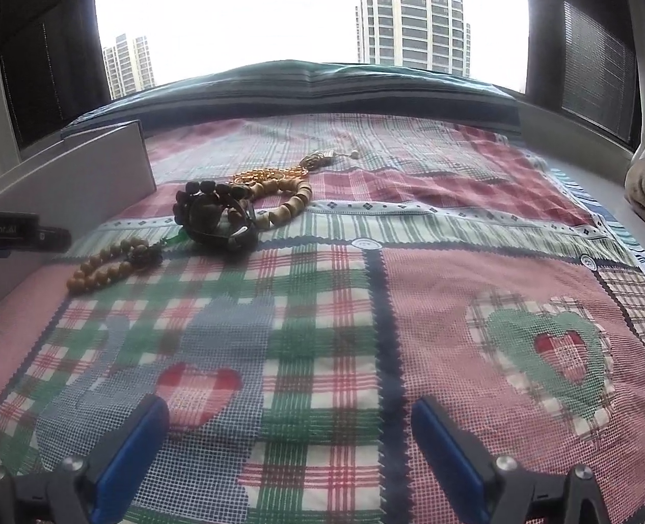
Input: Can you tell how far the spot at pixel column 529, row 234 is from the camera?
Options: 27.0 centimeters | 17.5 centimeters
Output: 27.0 centimeters
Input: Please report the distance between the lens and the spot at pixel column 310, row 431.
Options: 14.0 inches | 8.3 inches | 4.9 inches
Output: 4.9 inches
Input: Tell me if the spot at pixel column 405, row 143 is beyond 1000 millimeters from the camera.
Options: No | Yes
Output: No
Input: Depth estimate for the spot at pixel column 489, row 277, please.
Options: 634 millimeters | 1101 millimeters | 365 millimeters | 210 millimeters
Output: 210 millimeters
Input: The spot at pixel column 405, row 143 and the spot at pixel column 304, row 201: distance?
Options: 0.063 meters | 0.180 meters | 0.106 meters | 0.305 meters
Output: 0.305 meters
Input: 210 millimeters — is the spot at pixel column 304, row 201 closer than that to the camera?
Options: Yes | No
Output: No
